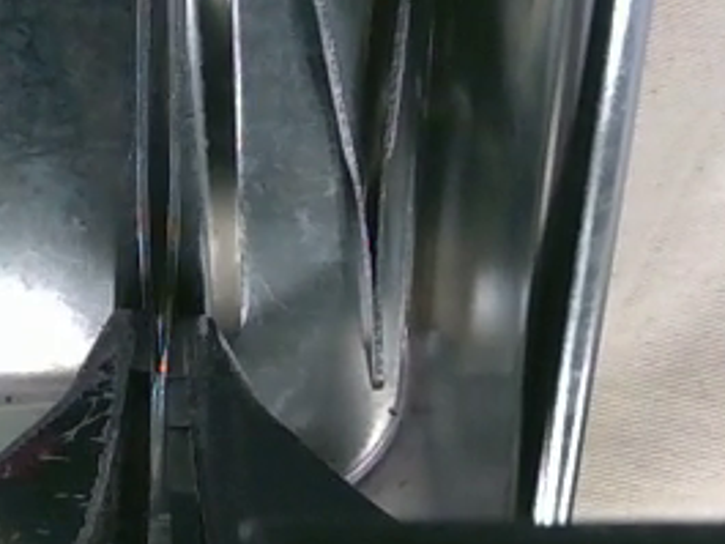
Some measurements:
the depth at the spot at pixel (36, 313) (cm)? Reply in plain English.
The spot at pixel (36, 313) is at a depth of 14.6 cm.

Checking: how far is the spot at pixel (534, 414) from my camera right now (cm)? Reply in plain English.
The spot at pixel (534, 414) sits 11.2 cm from the camera.

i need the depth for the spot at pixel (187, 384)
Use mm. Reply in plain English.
From the lens, the spot at pixel (187, 384) is about 118 mm away.

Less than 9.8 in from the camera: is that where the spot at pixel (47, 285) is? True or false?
True.

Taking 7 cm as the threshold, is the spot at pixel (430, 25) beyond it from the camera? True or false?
True.

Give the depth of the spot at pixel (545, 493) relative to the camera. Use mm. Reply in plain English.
Relative to the camera, the spot at pixel (545, 493) sits at a depth of 117 mm.

